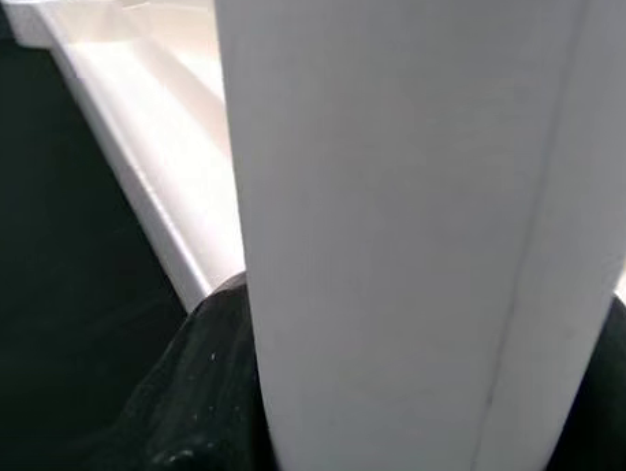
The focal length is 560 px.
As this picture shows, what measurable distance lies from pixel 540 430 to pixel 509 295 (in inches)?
0.66

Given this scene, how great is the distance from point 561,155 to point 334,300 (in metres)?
0.025

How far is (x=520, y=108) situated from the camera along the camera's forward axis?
48 mm

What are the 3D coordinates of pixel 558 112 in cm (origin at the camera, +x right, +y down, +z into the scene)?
(2.2, -1.1, 4.9)

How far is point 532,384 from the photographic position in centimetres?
5.4

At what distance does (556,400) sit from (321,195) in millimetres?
32

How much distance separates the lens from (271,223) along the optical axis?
5.5 centimetres

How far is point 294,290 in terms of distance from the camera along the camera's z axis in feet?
0.179

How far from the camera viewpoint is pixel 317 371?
0.182 feet

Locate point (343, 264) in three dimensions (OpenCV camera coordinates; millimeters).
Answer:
(3, 3, 51)

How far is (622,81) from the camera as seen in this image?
48 millimetres

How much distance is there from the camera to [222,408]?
57 mm

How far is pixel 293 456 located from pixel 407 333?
2.2cm

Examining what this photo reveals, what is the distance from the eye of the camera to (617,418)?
0.054m

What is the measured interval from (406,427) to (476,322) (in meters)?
0.013

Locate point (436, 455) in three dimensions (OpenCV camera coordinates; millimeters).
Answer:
(12, 22, 56)

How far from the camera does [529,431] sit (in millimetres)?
56
